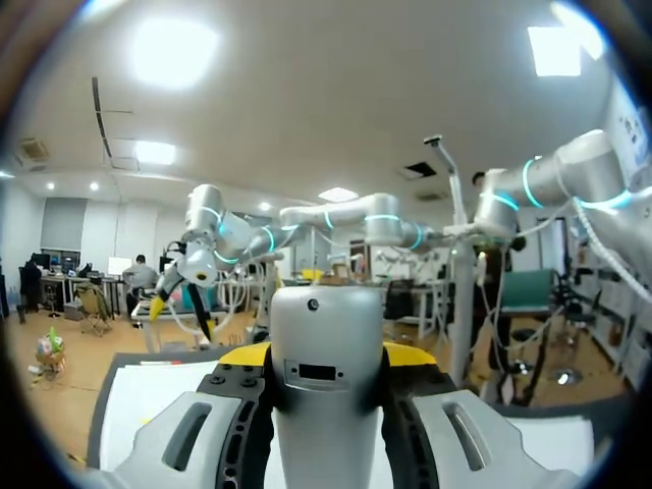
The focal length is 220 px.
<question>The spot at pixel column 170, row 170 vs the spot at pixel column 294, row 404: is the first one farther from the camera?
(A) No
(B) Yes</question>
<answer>(B)</answer>
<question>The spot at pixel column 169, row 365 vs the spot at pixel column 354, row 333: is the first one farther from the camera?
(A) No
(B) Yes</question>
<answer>(B)</answer>
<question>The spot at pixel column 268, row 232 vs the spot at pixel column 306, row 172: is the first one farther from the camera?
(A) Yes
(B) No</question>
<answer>(B)</answer>
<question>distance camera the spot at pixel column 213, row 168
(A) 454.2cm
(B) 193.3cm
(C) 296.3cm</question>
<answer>(C)</answer>
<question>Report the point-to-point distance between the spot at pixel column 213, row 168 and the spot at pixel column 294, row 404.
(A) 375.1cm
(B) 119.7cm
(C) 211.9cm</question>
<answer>(A)</answer>
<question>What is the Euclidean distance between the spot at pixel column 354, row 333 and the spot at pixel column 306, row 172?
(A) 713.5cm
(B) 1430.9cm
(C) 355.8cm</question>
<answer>(C)</answer>
